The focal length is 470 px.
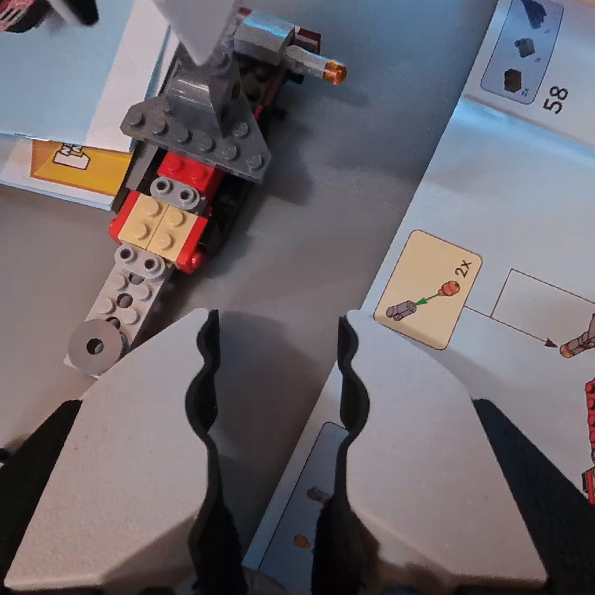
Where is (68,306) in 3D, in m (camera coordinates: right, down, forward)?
(-0.074, 0.004, 0.149)

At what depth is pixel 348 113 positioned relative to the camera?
0.185 m

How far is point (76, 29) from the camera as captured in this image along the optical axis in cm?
18.9

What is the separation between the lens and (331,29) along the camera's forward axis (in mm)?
200

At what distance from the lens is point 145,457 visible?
7.7 centimetres

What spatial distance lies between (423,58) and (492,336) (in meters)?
0.115

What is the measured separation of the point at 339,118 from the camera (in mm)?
184

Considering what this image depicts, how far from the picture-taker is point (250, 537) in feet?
0.410

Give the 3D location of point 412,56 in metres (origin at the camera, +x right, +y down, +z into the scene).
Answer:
(0.044, -0.092, 0.197)

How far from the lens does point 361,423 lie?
0.088m

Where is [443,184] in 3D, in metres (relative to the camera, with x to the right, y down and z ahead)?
(0.051, -0.038, 0.172)

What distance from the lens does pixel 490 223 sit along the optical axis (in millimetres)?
167

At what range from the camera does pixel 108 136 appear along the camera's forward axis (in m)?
0.170

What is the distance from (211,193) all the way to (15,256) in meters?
0.069
